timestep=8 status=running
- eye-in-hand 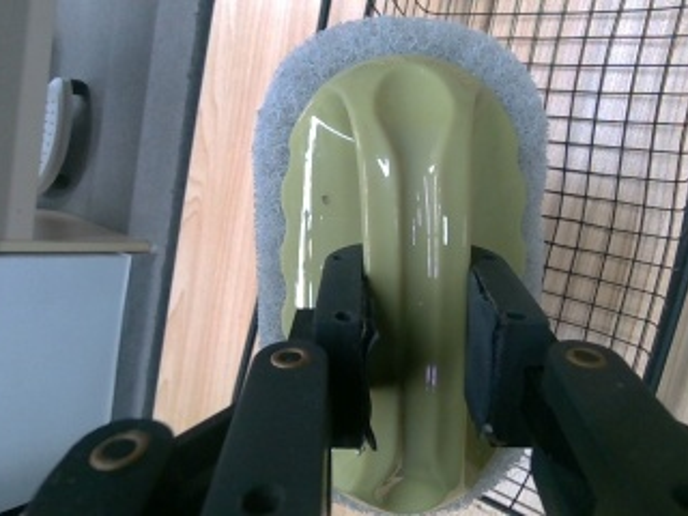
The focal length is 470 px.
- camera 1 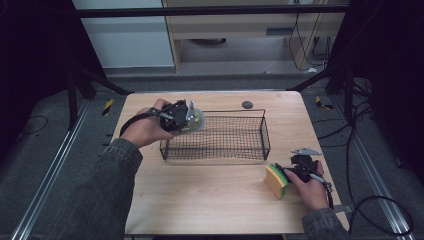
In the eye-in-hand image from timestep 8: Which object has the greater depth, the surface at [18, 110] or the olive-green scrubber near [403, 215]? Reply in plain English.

That's the surface at [18, 110].

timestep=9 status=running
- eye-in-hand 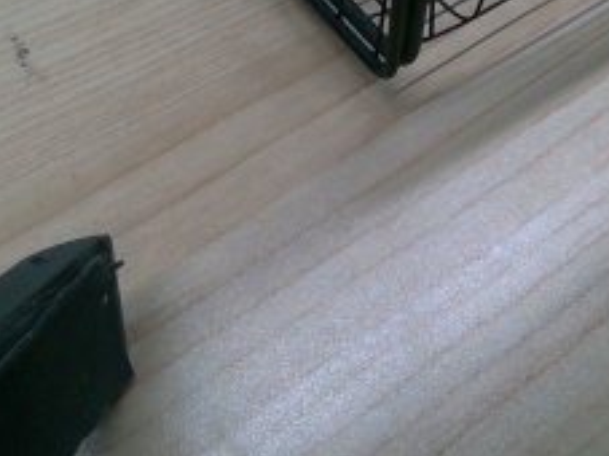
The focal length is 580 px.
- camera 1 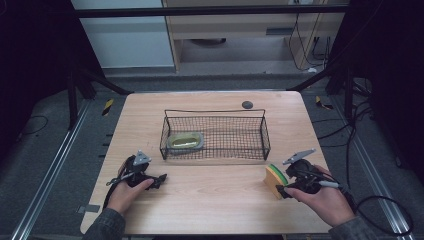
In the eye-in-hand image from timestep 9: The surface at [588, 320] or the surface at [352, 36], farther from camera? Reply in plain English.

Probably the surface at [352, 36].

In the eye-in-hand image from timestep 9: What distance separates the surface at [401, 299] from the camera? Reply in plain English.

Somewhere near 10.1 cm.

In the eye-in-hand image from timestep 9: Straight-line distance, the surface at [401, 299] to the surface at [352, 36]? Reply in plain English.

About 5.5 cm.

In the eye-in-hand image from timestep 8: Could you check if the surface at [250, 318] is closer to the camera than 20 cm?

Nope.

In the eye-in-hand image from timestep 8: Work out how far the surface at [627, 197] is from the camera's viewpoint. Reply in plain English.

About 22.0 cm from the camera.

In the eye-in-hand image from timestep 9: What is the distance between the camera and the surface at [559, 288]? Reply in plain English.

10.0 cm.

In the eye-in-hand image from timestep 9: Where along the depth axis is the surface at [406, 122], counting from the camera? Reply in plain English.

That's 11.8 cm.

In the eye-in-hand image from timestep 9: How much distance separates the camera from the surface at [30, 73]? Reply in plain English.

Estimated at 13.0 cm.

